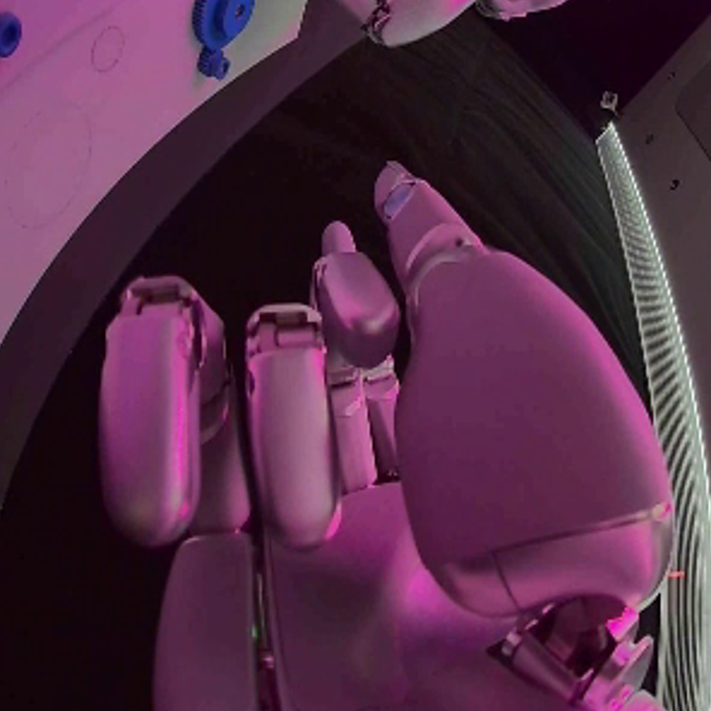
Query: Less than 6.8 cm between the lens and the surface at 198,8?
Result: Nope.
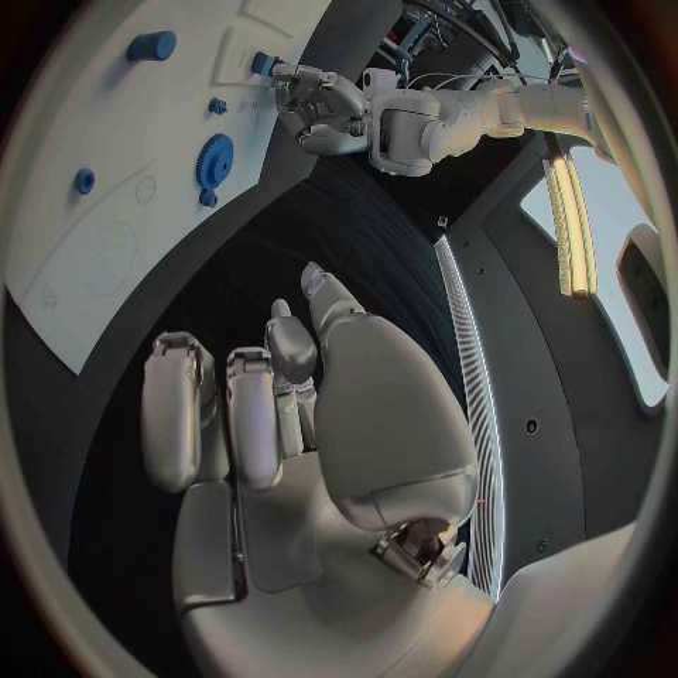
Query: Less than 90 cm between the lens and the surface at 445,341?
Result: Nope.
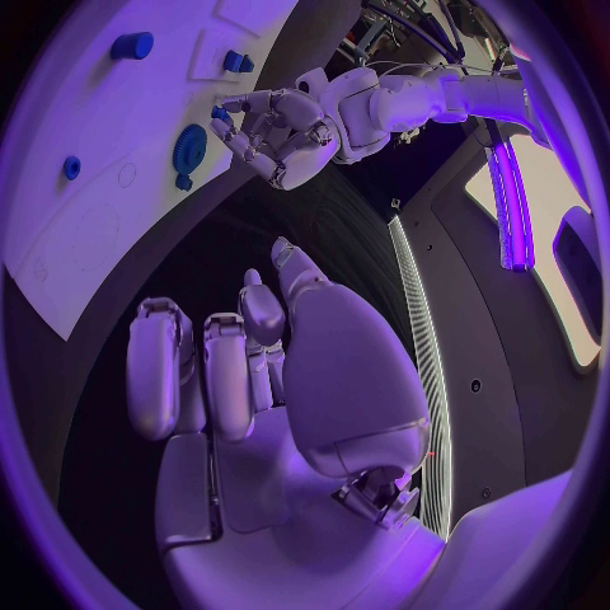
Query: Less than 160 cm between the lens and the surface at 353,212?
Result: Nope.
